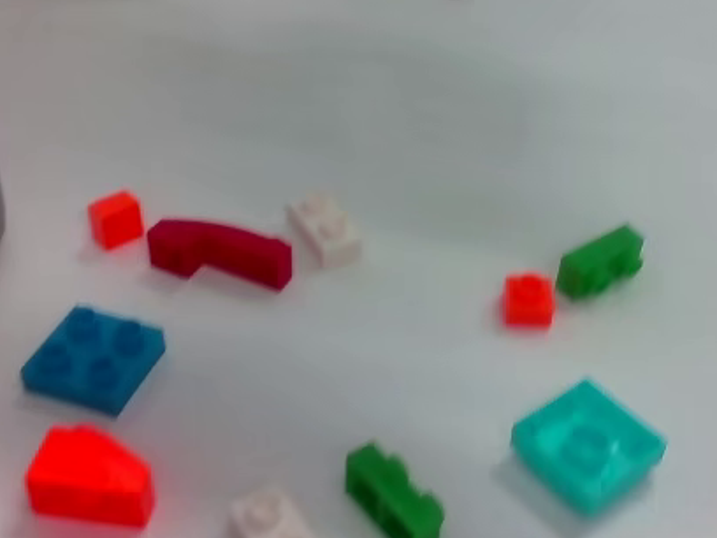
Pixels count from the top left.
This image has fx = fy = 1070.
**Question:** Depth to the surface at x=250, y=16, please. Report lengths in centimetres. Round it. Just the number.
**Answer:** 52

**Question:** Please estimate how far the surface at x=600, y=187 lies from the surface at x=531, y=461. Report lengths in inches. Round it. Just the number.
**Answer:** 6

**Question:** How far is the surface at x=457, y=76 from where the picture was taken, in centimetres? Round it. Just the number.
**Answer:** 48

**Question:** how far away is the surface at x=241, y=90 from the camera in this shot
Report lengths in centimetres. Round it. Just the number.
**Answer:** 47

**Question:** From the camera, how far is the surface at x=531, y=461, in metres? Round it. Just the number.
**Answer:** 0.31

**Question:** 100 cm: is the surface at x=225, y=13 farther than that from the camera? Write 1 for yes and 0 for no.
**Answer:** 0

